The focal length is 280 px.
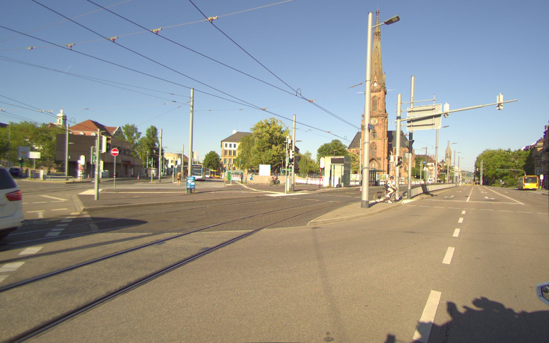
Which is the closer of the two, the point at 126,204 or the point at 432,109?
the point at 126,204

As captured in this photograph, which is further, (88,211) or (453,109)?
(453,109)

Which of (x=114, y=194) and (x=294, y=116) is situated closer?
(x=114, y=194)

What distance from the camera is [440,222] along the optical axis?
923cm

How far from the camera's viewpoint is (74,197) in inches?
589

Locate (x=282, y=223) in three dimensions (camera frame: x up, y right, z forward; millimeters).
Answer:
(-1534, 191, 9071)

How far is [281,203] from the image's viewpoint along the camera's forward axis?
1526 centimetres

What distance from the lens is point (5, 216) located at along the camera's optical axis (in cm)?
530

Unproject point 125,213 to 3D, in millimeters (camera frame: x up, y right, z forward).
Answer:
(-1399, -5472, 10221)

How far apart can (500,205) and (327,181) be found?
80.7 ft

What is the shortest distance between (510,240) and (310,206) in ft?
26.4

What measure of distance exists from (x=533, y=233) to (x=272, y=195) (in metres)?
14.4

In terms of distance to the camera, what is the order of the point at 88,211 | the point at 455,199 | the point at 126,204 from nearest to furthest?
the point at 88,211 → the point at 126,204 → the point at 455,199

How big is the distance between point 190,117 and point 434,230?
18306 millimetres

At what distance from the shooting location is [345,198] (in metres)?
19.3

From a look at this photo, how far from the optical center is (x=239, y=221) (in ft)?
30.2

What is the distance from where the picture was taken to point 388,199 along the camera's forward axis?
17731 millimetres

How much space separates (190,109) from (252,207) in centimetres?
1178

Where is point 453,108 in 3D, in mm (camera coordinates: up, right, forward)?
(3824, 10902, 17304)

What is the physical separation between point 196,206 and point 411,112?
597 inches

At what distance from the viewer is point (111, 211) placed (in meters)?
10.7

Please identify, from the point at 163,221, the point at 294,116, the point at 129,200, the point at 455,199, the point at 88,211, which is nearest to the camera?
the point at 163,221

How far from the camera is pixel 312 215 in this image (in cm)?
1087
